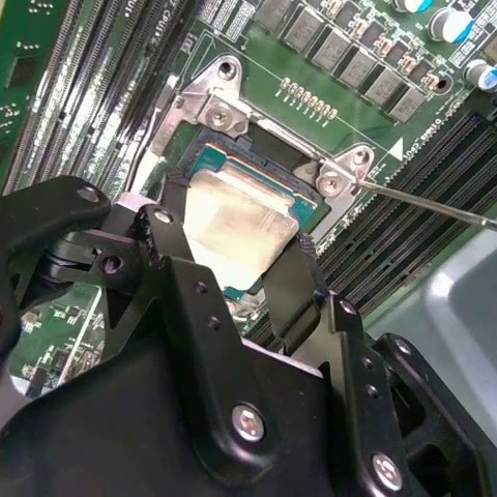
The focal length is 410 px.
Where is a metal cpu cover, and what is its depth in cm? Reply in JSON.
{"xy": [241, 225], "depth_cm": 14.4}
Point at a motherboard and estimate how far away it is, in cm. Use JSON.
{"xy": [6, 95], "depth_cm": 11.4}
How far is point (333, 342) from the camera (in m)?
0.101
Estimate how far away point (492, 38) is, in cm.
12.3
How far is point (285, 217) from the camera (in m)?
0.142
